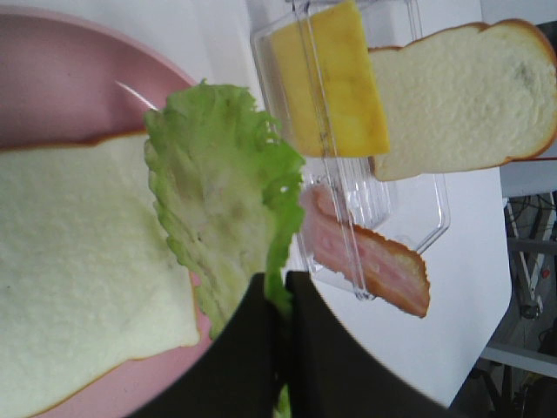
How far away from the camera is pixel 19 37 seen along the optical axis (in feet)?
0.526

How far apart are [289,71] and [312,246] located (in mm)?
118

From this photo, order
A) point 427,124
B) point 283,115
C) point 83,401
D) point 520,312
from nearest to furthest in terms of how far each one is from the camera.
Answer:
point 83,401 → point 283,115 → point 427,124 → point 520,312

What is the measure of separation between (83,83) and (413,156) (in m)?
0.240

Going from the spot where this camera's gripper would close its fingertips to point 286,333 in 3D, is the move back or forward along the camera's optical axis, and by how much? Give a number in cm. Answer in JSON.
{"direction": "back", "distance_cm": 2.1}

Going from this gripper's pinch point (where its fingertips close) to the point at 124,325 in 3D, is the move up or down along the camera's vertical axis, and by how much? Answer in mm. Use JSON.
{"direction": "down", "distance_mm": 25}

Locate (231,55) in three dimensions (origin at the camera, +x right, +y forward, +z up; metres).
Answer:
(-0.028, 0.259, 0.081)

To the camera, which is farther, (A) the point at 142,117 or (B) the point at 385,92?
(B) the point at 385,92

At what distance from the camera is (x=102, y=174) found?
176 mm

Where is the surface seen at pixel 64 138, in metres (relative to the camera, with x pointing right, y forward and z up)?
(-0.091, 0.185, 0.022)

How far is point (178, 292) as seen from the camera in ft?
0.667

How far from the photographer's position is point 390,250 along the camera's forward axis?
9.56 inches

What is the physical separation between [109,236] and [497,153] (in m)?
0.257

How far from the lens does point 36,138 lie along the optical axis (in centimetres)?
17.7

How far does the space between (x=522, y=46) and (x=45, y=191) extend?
0.281m

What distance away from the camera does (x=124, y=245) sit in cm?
17.8

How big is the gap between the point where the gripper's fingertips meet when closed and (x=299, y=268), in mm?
187

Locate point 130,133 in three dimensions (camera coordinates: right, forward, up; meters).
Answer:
(-0.065, 0.191, 0.025)

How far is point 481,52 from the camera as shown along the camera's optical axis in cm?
28.6

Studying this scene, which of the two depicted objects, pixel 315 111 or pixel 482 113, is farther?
pixel 482 113

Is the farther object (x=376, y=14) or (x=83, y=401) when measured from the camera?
(x=376, y=14)

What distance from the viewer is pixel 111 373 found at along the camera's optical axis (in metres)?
0.201

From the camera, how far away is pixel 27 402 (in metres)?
0.156

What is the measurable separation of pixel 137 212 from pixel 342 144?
0.391 ft

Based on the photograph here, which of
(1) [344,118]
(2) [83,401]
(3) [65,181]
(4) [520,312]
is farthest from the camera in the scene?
(4) [520,312]

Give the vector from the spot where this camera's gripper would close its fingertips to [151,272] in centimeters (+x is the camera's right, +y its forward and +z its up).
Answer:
(-5.5, 6.9, -0.4)

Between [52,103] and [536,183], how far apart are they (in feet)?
5.963
